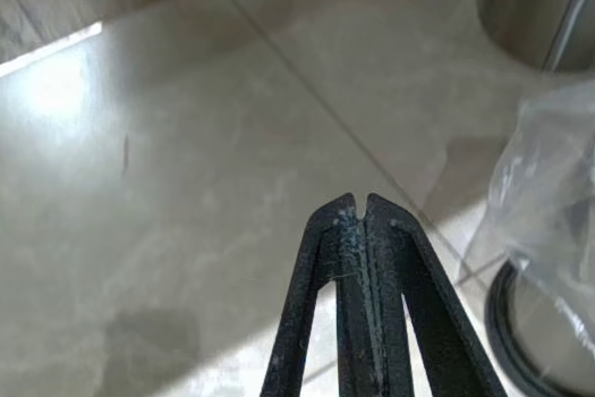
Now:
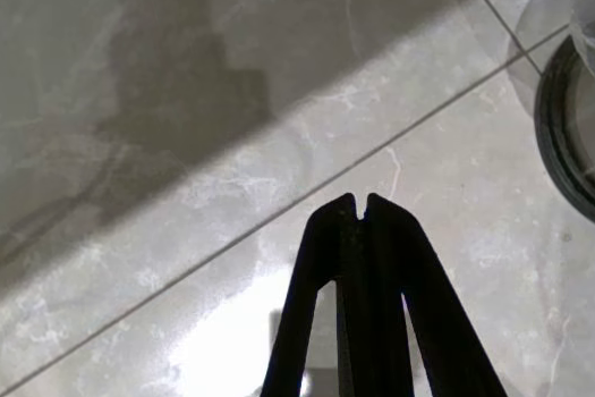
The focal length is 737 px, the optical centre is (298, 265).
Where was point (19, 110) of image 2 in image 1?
[59, 315]
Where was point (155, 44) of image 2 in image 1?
[175, 266]
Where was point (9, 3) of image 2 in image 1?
[60, 235]
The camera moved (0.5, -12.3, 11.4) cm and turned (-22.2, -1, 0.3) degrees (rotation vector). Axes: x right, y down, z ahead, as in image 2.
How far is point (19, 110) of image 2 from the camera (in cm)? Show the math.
Same point in image 1: (59, 315)
Lens distortion: small
With the camera's turn undone = (59, 315) rotated by (22.2, 1, -0.3) degrees = (61, 23)
Disparity in y = 23 - 110 = -87 px
Pixels from centre = 23 - 265 = -242 px
Depth = (focal length * move down - pixels from centre * move ahead) / disparity = (737 * (-12.3) - (-242) * 11.4) / (-87) = (-9065.1 - (-2758.8)) / (-87) = -6306.3 / (-87) = 72.5 cm
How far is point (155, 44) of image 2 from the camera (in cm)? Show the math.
Same point in image 1: (175, 266)
Lens distortion: small
With the camera's turn undone = (175, 266) rotated by (22.2, 1, -0.3) degrees = (178, -33)
Disparity in y = -33 - 44 = -77 px
Pixels from centre = -33 - 265 = -298 px
Depth = (focal length * move down - pixels from centre * move ahead) / disparity = (737 * (-12.3) - (-298) * 11.4) / (-77) = (-9065.1 - (-3397.2)) / (-77) = -5667.9 / (-77) = 73.6 cm
